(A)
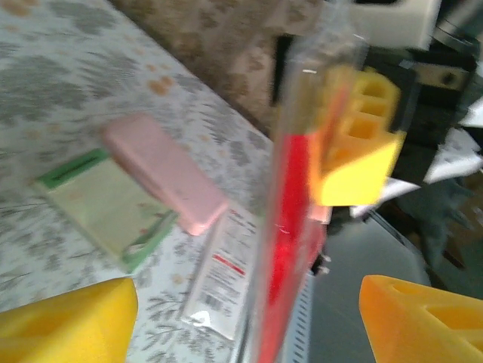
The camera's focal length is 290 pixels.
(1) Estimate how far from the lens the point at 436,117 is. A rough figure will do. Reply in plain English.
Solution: Along the camera's viewing axis, the point at 436,117 is 15 cm out.
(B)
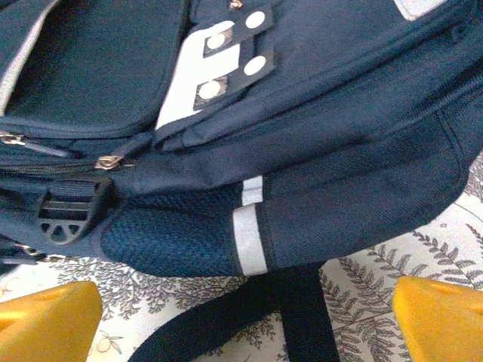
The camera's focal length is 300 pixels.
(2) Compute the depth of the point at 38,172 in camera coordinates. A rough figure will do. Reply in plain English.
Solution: The distance from the camera to the point at 38,172 is 17 cm.
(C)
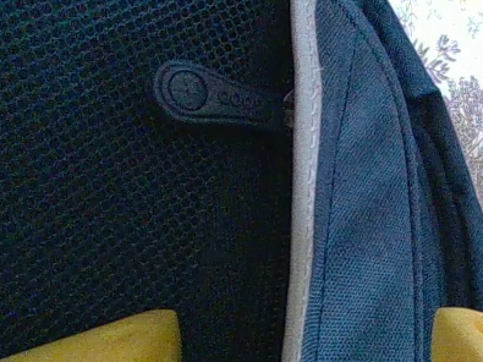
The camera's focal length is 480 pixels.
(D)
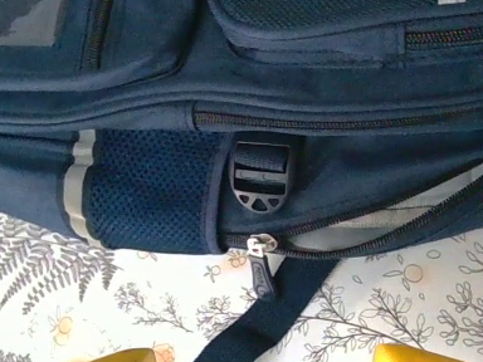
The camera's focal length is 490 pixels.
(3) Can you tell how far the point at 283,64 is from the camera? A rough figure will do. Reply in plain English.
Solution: As far as I can tell, the point at 283,64 is 22 cm from the camera.
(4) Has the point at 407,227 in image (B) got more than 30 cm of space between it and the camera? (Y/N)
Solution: N
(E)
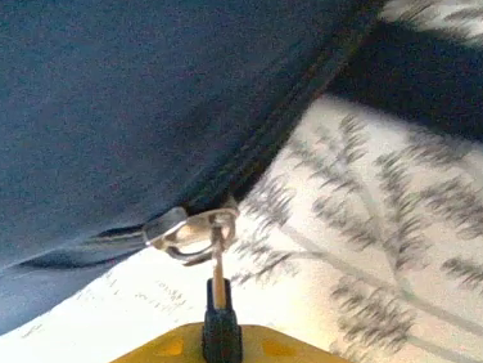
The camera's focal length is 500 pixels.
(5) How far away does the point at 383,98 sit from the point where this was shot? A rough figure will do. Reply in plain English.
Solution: The depth of the point at 383,98 is 12 cm.
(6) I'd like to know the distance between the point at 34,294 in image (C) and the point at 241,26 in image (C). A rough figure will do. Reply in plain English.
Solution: The actual distance between the point at 34,294 in image (C) and the point at 241,26 in image (C) is close to 6 cm.
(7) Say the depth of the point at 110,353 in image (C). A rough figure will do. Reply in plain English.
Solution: The range from the camera to the point at 110,353 in image (C) is 8 cm.
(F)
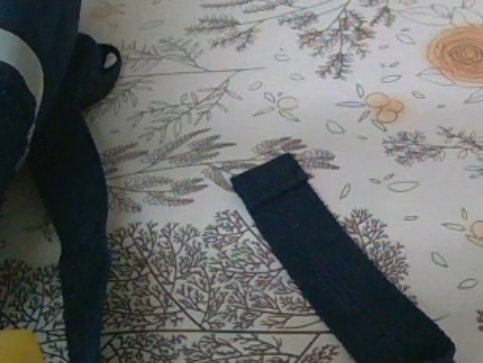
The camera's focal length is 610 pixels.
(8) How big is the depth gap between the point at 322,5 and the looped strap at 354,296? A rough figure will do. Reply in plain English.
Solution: Measured from the camera, the point at 322,5 sits behind the looped strap at 354,296 by 10 cm.
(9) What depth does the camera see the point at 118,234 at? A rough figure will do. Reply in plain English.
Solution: The camera is separated from the point at 118,234 by 22 cm.
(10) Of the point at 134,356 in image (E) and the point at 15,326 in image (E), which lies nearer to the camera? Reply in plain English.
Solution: Looking at the point at 134,356 in image (E) and the point at 15,326 in image (E), the camera sits closer to the point at 134,356 in image (E).
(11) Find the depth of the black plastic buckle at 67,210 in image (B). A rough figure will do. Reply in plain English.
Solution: The depth of the black plastic buckle at 67,210 in image (B) is 15 cm.
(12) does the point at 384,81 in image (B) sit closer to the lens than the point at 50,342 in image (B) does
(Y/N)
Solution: N
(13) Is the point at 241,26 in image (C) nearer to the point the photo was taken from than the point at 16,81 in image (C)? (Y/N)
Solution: N
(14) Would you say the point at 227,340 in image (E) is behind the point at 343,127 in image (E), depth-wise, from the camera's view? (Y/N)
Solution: N
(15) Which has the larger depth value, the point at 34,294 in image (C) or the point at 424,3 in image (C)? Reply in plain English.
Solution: Of the point at 34,294 in image (C) and the point at 424,3 in image (C), the camera is farther from the point at 424,3 in image (C).
